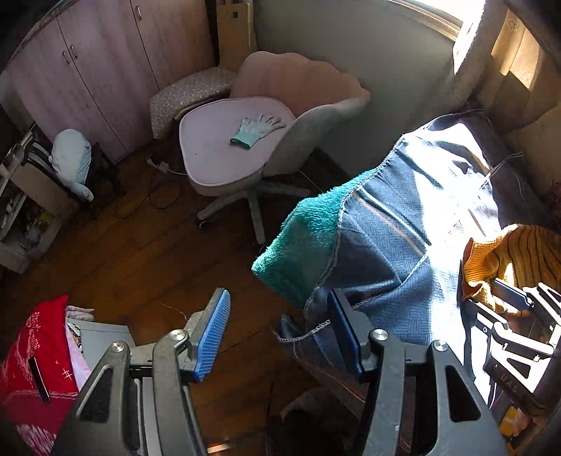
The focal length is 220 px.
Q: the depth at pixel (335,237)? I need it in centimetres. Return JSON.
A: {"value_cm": 15}
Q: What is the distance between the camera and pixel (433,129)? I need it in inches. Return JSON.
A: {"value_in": 10}
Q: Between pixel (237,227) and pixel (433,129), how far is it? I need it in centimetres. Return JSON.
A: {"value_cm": 87}
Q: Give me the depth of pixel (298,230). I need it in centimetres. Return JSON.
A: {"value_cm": 18}
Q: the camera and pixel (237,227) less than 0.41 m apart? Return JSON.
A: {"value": false}
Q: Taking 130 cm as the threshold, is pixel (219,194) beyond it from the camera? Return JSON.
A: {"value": false}
